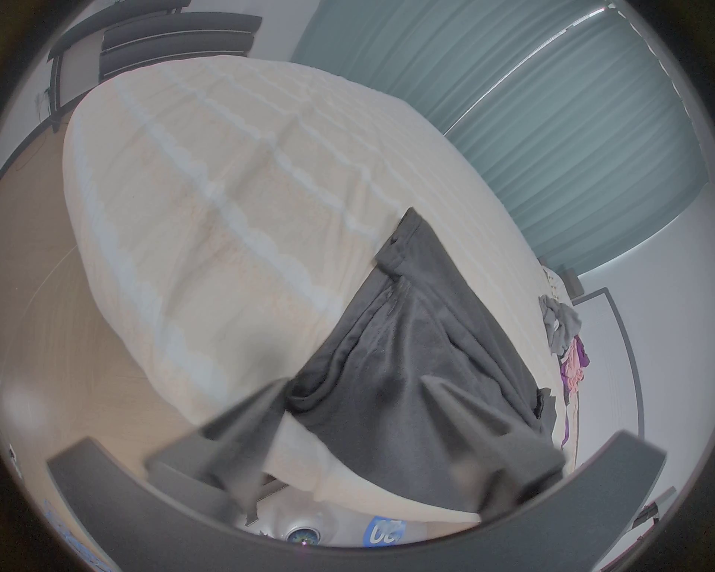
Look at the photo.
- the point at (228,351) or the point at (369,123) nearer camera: The point at (228,351)
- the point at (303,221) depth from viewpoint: 14.0 cm
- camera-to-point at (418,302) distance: 15.7 cm
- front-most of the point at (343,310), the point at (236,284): The point at (236,284)
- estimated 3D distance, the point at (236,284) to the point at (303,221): 7.0 cm
